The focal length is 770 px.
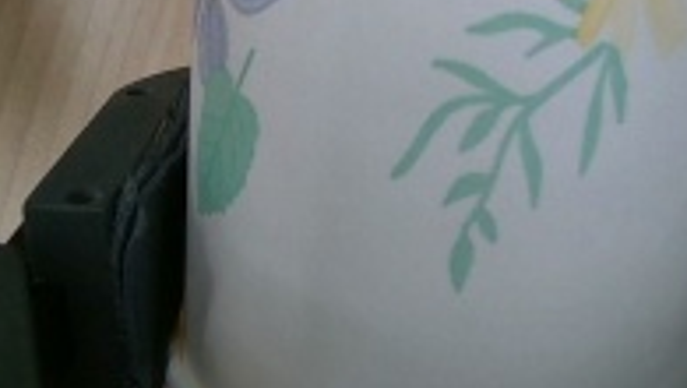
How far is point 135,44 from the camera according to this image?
17.2 cm

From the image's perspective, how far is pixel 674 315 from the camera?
0.067 meters

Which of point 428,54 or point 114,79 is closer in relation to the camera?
point 428,54

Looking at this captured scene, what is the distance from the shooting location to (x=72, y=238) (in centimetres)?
6.8

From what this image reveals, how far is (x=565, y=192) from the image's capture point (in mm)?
62

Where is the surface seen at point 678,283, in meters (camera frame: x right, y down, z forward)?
(0.029, 0.008, 0.066)

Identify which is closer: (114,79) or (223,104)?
(223,104)

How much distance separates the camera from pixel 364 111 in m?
0.062

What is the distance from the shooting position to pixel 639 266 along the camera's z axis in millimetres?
64

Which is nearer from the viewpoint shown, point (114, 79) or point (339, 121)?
point (339, 121)

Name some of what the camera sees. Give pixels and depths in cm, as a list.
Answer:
- cup [449,128]: 6.1 cm

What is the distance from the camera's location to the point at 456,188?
6.2 cm

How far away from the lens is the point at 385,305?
0.064m

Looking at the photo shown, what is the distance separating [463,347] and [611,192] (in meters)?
0.017

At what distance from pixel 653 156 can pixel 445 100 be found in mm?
18

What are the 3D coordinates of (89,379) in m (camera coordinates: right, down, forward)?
(-0.023, 0.017, 0.072)
